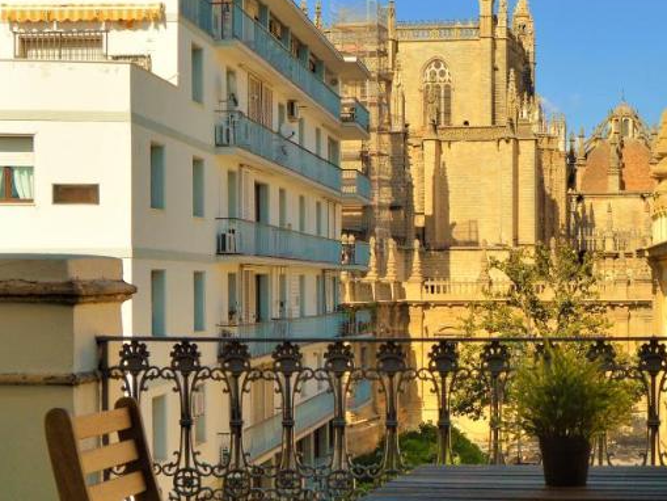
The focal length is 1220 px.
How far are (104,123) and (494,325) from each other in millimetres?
23454

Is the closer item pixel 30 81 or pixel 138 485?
pixel 138 485

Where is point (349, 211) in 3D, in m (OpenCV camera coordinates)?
(0.79, -1.78, 57.47)

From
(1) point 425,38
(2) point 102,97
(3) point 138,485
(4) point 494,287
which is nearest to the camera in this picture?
(3) point 138,485

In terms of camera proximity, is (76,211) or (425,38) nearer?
(76,211)

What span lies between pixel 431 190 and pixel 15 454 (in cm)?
6337

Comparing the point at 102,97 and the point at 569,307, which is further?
the point at 569,307

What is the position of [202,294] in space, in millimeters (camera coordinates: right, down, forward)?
(-2703, 939, 26468)

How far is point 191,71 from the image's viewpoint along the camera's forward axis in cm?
2683

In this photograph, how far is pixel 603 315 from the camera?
4143 centimetres

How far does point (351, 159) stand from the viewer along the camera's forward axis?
192 feet

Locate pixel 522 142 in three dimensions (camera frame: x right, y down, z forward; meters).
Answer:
(10.43, -6.00, 67.40)

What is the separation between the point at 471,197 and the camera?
6769 cm

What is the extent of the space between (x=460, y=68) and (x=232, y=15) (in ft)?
150

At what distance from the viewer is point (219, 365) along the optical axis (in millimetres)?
4623

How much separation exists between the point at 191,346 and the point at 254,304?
2664 centimetres

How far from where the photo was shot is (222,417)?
89.2ft

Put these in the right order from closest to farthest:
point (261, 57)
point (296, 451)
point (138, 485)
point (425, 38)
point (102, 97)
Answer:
point (138, 485) < point (296, 451) < point (102, 97) < point (261, 57) < point (425, 38)

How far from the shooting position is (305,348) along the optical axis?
125ft

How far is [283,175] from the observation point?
32734 mm

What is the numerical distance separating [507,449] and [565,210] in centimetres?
6723

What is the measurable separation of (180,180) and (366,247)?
2920 centimetres

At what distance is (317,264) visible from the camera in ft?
121
